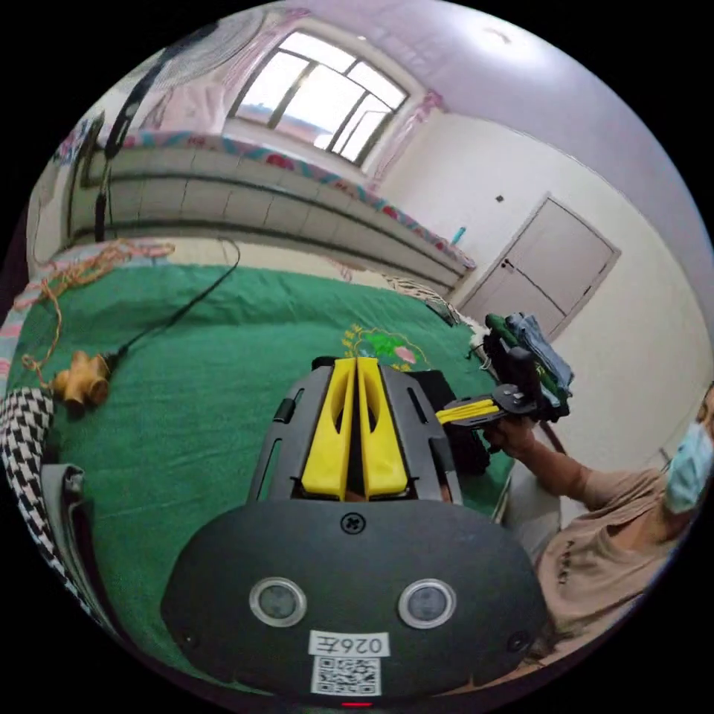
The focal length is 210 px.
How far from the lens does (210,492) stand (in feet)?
0.562

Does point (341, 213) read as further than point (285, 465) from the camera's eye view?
Yes

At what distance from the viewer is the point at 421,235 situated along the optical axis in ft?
5.083

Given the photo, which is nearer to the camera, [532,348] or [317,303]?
[317,303]

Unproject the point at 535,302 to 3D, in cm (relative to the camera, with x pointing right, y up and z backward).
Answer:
(205.9, 71.8, -188.2)

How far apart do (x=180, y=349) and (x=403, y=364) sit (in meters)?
0.475

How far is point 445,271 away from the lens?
84.89 inches

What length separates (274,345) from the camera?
36.7 cm

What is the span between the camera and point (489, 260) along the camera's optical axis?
85.10 inches

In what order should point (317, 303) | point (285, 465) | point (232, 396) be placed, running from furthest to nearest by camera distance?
point (317, 303) > point (232, 396) > point (285, 465)

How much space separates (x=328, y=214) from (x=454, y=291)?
2055mm

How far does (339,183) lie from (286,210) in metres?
0.340

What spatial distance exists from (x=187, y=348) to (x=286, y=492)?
1.108 feet

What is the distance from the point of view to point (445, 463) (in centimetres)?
6.8

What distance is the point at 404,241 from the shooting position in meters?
1.528

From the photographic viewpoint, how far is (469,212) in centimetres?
215.3

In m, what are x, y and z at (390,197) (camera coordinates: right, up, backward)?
(0.518, 2.818, -2.881)

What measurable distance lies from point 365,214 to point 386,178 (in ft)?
8.953

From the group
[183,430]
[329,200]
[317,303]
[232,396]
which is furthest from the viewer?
[329,200]

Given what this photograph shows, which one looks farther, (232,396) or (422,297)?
(422,297)

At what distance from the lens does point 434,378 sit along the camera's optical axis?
52.2cm

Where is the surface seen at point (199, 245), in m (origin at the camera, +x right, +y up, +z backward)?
(-0.475, 0.348, -0.451)

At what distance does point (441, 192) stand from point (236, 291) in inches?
132.66
